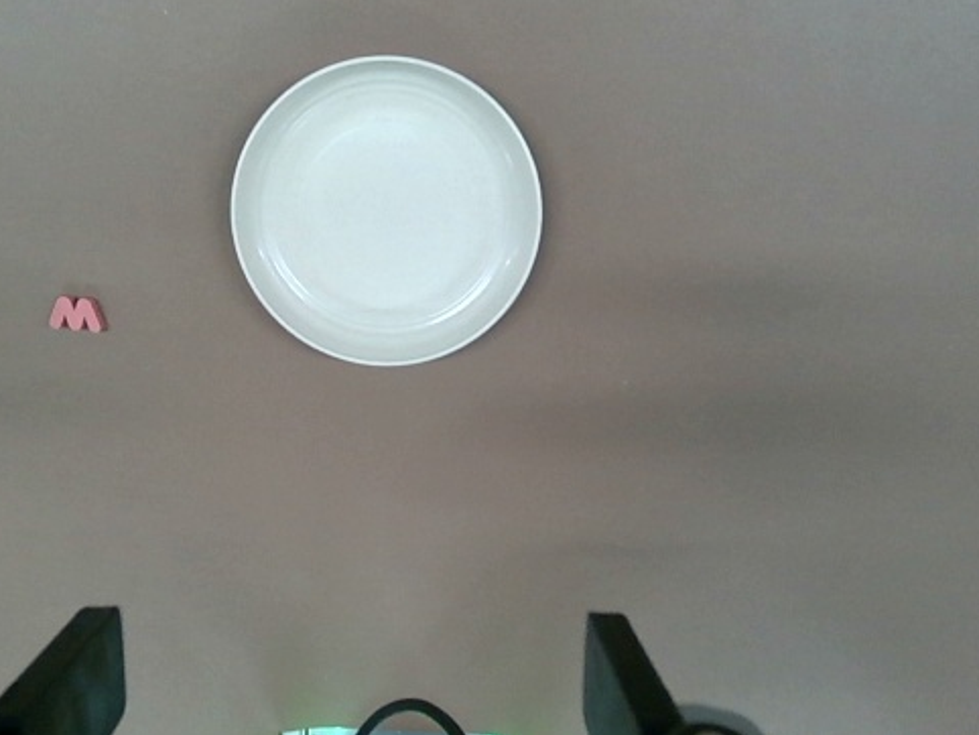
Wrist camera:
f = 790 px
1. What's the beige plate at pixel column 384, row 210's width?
19.9 centimeters.
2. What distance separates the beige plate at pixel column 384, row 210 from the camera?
52.1 centimeters.
